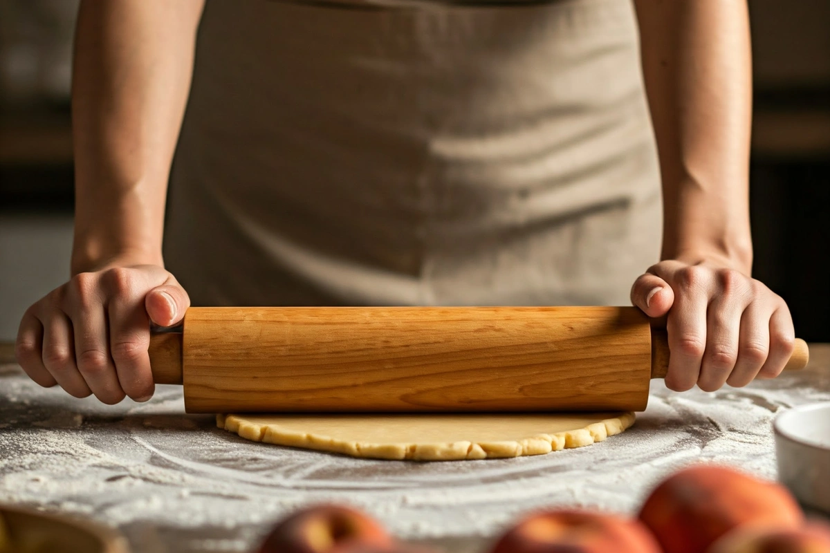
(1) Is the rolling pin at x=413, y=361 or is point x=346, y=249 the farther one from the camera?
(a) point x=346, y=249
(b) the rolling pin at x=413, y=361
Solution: (a) point x=346, y=249
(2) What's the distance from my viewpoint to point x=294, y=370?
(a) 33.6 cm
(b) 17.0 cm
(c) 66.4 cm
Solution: (c) 66.4 cm
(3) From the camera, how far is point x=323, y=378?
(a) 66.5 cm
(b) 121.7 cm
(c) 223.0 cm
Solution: (a) 66.5 cm
